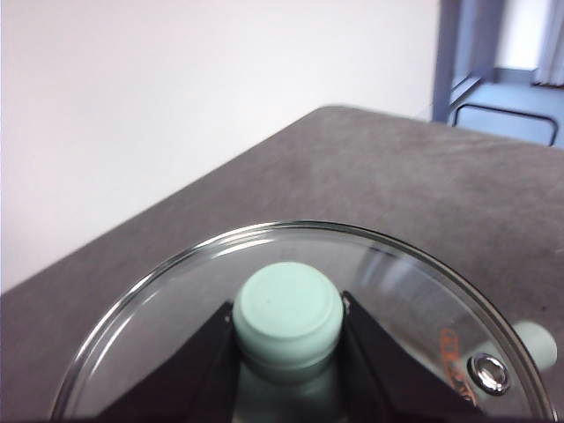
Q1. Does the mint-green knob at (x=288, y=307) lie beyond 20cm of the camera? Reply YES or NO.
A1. NO

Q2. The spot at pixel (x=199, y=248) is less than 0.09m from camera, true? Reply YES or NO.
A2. NO

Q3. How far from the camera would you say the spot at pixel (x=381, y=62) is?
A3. Approx. 1.032m

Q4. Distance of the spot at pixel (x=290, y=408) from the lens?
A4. Approx. 0.109m

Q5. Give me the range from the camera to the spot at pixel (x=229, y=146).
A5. Approx. 0.732m

